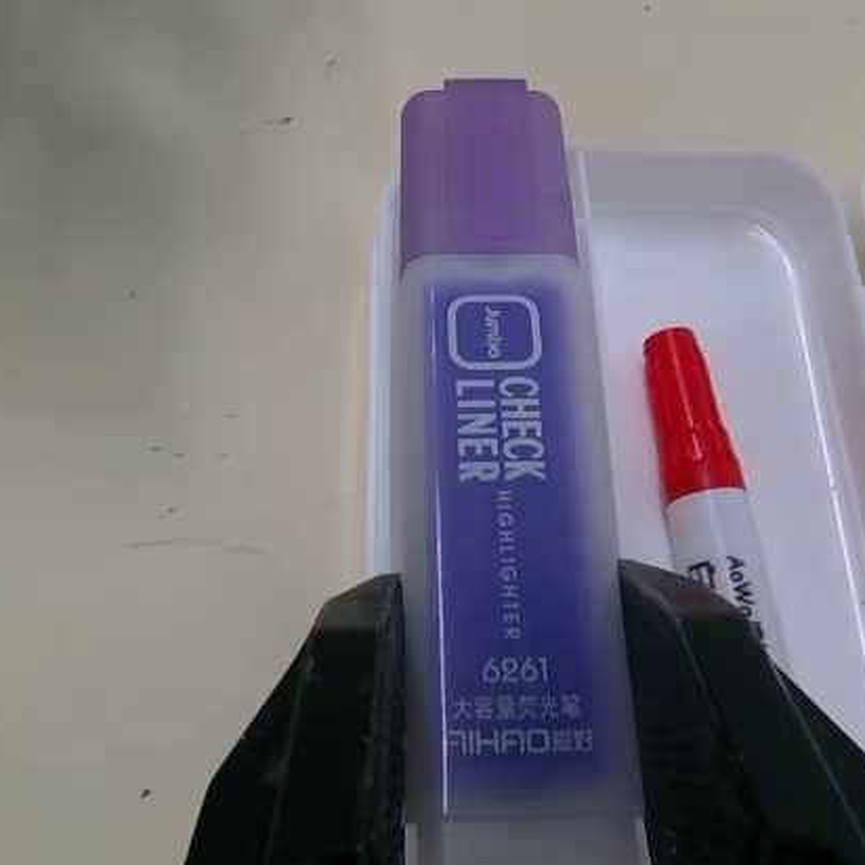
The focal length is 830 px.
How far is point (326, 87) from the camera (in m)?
0.194
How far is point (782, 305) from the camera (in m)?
0.175
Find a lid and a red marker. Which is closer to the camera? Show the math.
Lid: pixel (486, 190), depth ≈ 11.5 cm
Red marker: pixel (714, 536), depth ≈ 14.7 cm
Depths: 11.5 < 14.7
Answer: lid
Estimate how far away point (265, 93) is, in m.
0.192
